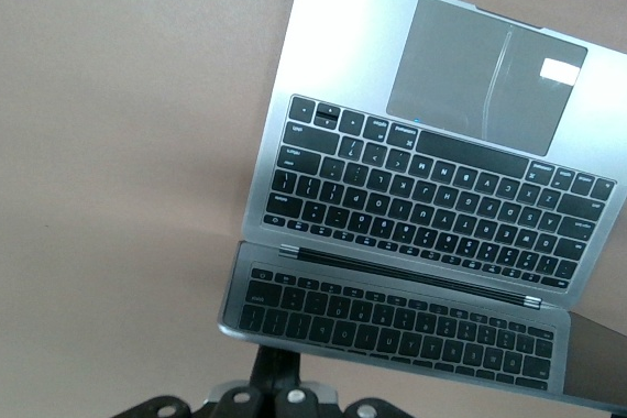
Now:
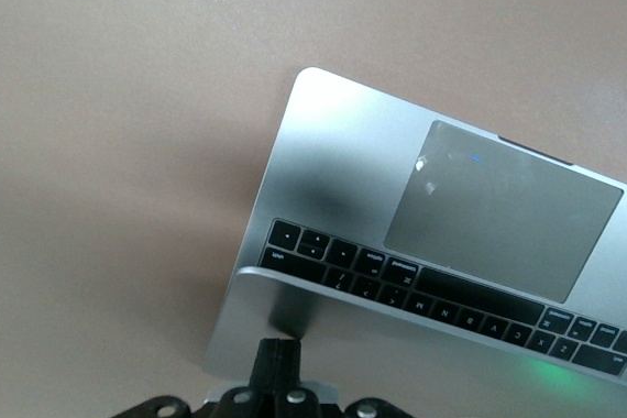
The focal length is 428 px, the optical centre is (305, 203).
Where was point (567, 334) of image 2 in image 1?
[550, 185]
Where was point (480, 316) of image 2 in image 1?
[474, 172]
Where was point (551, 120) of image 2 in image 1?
out of view
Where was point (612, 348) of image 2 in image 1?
[590, 195]
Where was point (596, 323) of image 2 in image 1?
[575, 173]
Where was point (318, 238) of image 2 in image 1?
[330, 110]
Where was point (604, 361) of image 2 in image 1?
[584, 208]
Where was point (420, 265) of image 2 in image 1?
[419, 129]
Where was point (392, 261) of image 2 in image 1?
[395, 126]
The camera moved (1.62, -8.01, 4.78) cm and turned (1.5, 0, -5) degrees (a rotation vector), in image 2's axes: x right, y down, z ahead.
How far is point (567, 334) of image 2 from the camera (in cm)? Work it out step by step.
In image 1: (550, 185)
Lens distortion: small
Corrected for the turn = (550, 185) rotated by (-1.5, 0, 5) degrees = (550, 218)
Parallax in y = 218 - 334 = -116 px
Pixels from centre = 218 - 203 = 15 px
Depth = (focal length × move down - pixels from centre × move ahead) / parallax = (428 × (-8.01) - 15 × 4.78) / (-116) = (-3428.28 - 71.7) / (-116) = -3499.98 / (-116) = 30.2 cm
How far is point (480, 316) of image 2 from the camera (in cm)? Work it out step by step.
In image 1: (474, 172)
Lens distortion: small
Corrected for the turn = (474, 172) rotated by (-1.5, 0, 5) degrees = (475, 198)
Parallax in y = 198 - 316 = -118 px
Pixels from centre = 198 - 203 = -5 px
Depth = (focal length × move down - pixels from centre × move ahead) / parallax = (428 × (-8.01) - (-5) × 4.78) / (-118) = (-3428.28 - (-23.9)) / (-118) = -3404.38 / (-118) = 28.9 cm
